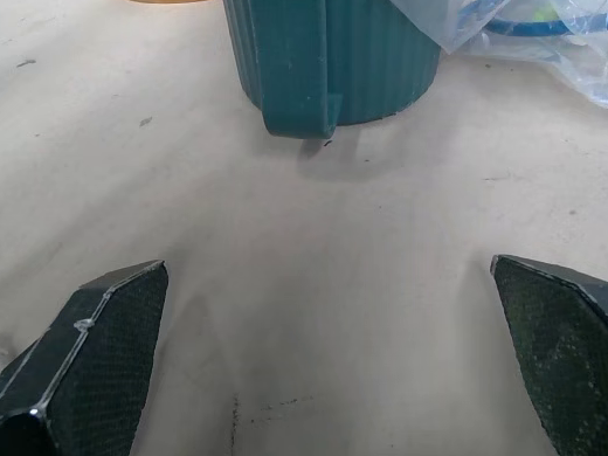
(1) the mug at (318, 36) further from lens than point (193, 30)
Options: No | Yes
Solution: No
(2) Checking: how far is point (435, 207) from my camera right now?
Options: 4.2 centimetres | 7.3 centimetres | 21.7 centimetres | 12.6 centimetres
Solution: 12.6 centimetres
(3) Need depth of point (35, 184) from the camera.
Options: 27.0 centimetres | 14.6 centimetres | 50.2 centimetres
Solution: 14.6 centimetres
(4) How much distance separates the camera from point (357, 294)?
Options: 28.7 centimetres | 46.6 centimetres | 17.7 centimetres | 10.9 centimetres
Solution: 10.9 centimetres
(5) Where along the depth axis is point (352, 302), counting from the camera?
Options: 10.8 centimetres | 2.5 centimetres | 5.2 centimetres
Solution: 10.8 centimetres
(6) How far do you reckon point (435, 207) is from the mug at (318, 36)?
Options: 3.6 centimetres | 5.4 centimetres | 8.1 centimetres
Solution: 5.4 centimetres
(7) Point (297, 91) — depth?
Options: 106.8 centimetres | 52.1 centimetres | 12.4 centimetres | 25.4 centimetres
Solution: 12.4 centimetres
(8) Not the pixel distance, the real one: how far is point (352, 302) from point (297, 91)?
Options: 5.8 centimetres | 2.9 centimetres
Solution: 5.8 centimetres
